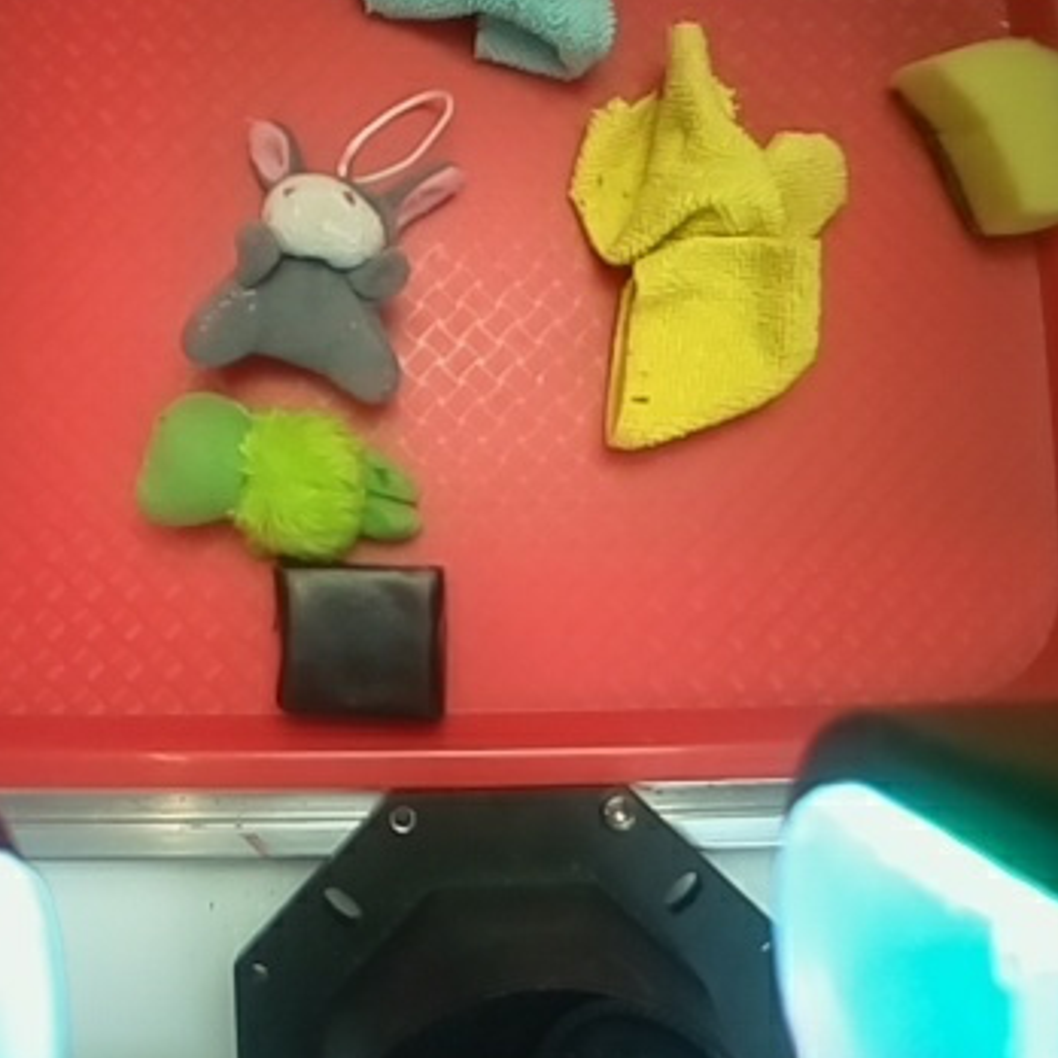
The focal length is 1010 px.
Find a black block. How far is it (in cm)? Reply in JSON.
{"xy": [357, 643], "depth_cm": 26.0}
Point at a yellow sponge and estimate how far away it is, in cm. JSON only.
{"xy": [1001, 132], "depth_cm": 26.3}
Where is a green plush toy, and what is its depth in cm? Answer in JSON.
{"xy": [272, 478], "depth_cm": 25.9}
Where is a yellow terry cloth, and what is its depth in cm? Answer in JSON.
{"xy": [706, 278], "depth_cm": 25.4}
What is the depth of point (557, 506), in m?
0.277
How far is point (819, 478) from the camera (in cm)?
28.0
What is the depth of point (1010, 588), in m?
0.279
